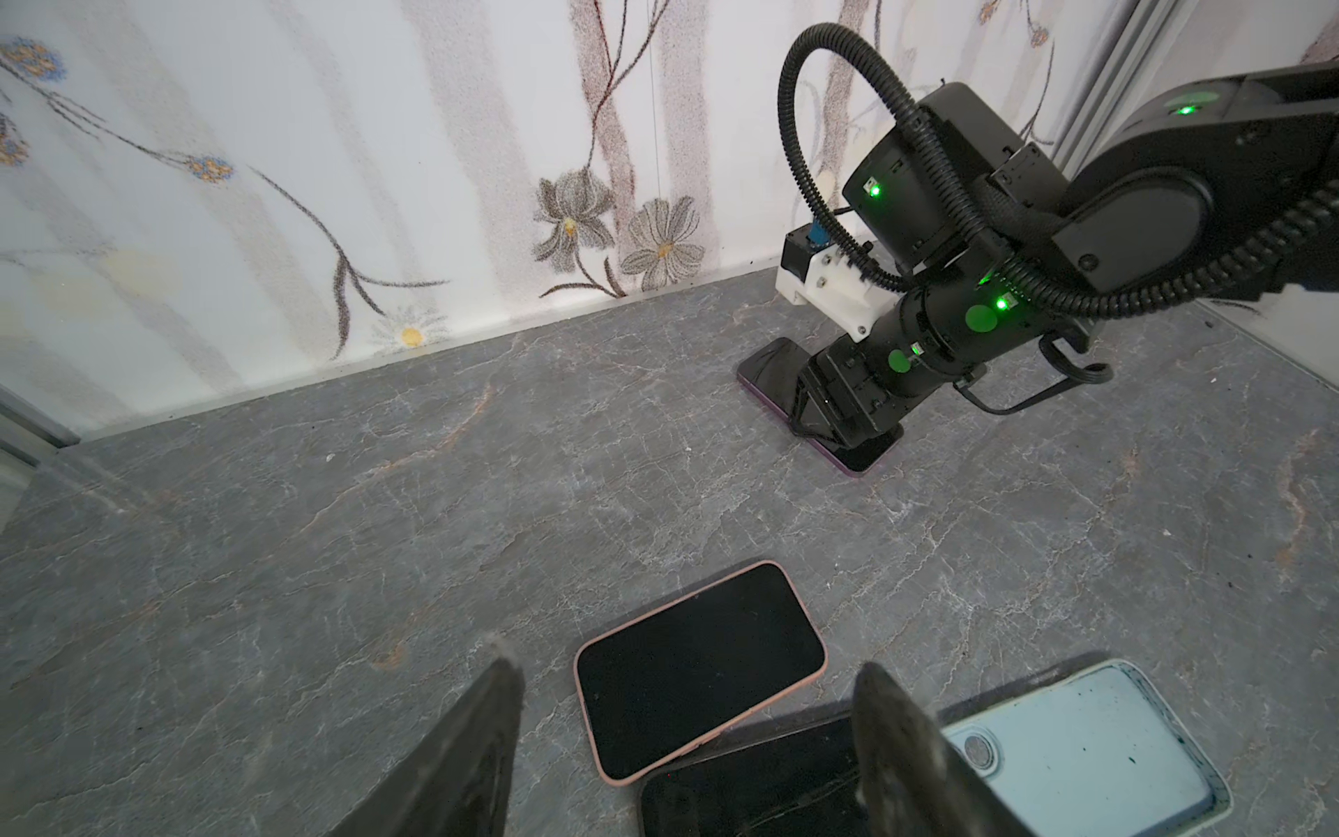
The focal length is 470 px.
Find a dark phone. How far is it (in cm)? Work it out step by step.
Pixel: (713, 655)
Edges: (587, 724), (803, 607)
Size in pixels = √((803 − 587)² + (724 − 607)²) = 246 px
Real size ≈ 14.8 cm
Distance = focal length × real size ÷ size in pixels = 470 × 14.8 ÷ 246 = 28.3 cm
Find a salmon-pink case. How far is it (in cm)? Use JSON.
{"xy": [607, 635], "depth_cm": 29.8}
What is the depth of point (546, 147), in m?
0.428
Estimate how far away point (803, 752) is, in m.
0.263
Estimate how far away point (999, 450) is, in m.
0.395
